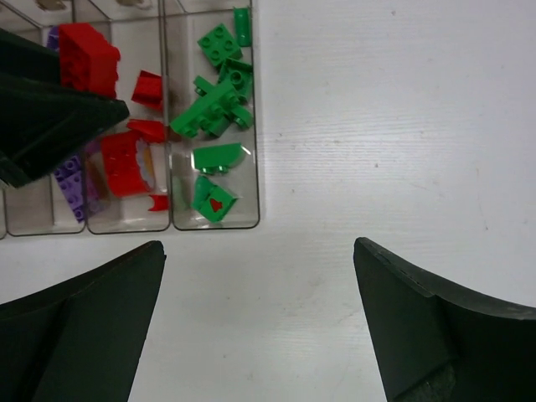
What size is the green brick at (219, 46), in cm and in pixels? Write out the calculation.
Actual size ≈ 3.1 cm
Opposite edges: (206, 56), (233, 38)
Apparent size = √((233 - 206)² + (56 - 38)²) = 32 px
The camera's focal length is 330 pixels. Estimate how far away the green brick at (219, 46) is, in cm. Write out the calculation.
Distance from the camera = focal length × actual size / apparent size = 330 × 3.1 / 32 = 32.0 cm
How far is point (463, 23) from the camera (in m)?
0.325
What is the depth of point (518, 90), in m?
0.322
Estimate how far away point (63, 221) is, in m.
0.358
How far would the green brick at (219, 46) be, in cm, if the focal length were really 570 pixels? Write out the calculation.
Distance from the camera = focal length × actual size / apparent size = 570 × 3.1 / 32 = 55.2 cm
